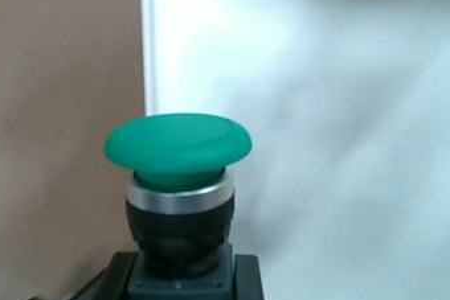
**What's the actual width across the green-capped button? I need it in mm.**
36 mm

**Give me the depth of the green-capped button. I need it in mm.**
124 mm

